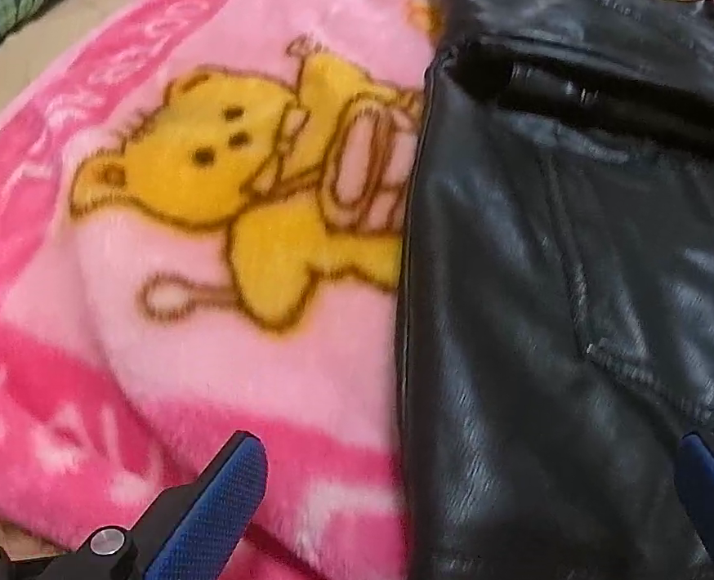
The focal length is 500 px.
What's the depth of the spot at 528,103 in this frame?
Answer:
I'd estimate 243 mm.
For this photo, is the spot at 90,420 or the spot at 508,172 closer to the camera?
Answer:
Pretty sure it's the spot at 90,420.
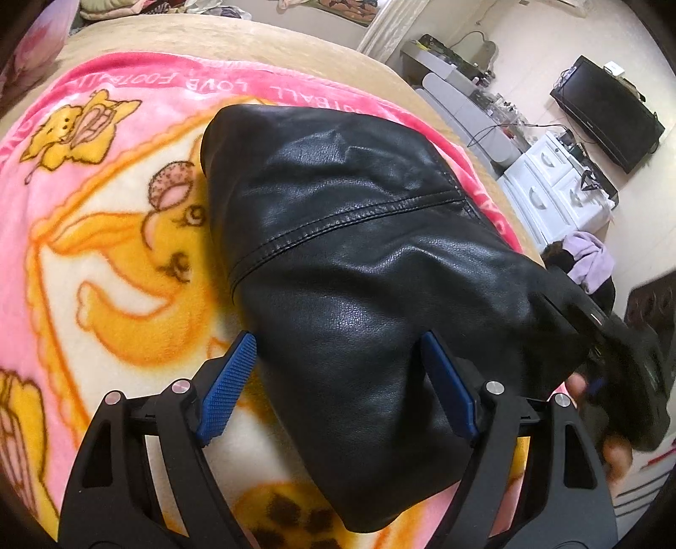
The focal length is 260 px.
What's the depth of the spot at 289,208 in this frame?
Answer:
I'd estimate 139 mm.
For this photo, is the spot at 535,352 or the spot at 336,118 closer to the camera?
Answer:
Pretty sure it's the spot at 535,352.
